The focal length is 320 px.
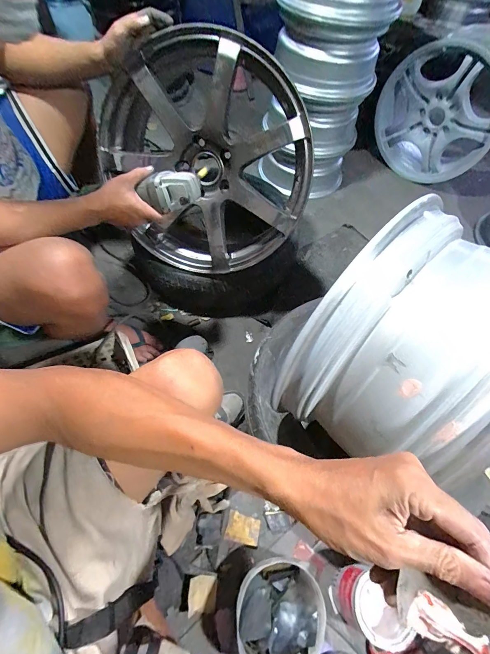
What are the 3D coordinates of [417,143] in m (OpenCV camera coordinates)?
(0.734, -0.781, 1.360)

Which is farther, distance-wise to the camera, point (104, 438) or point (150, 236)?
point (150, 236)

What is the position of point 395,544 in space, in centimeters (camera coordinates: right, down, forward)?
(9.6, 13.9, 20.5)

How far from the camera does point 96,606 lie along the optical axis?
33.9 centimetres

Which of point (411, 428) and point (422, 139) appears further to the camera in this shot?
point (422, 139)

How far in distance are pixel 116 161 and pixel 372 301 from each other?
0.69 meters

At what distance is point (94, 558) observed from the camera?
0.34 m

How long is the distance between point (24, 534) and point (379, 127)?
69.57 inches

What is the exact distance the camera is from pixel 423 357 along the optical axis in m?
0.38

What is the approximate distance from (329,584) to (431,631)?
21.93 inches

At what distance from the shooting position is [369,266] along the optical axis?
0.40m

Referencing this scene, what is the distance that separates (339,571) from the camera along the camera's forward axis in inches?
25.75

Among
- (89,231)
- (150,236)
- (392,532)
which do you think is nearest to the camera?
(392,532)

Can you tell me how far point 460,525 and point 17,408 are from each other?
32.2 centimetres

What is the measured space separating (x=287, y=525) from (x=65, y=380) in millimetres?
607

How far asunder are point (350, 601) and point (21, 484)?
23.05 inches

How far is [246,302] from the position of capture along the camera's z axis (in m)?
0.96

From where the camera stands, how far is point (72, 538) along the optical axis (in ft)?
1.09

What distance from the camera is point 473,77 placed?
1.09 m

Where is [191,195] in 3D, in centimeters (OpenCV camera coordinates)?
(-10.3, -25.1, 61.0)

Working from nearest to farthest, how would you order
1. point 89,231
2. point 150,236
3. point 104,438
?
1. point 104,438
2. point 150,236
3. point 89,231

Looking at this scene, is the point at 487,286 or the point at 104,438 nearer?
the point at 104,438

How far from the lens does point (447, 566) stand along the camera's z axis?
0.654 feet
